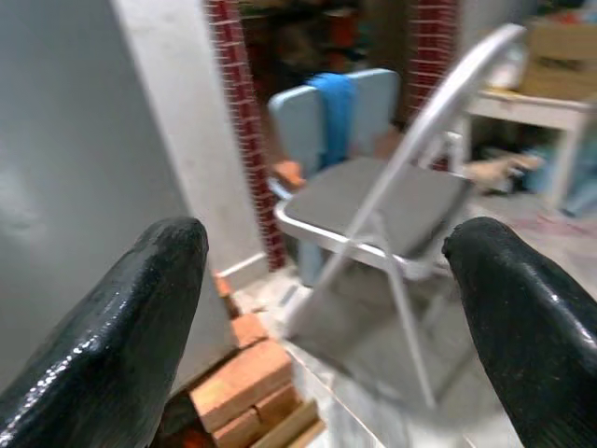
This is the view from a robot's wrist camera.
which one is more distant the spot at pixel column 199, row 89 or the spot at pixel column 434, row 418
The spot at pixel column 199, row 89
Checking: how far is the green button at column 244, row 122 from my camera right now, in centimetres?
No green button in this image
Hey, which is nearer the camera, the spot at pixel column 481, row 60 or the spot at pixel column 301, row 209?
The spot at pixel column 481, row 60
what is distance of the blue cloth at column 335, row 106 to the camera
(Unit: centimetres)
92.4 cm
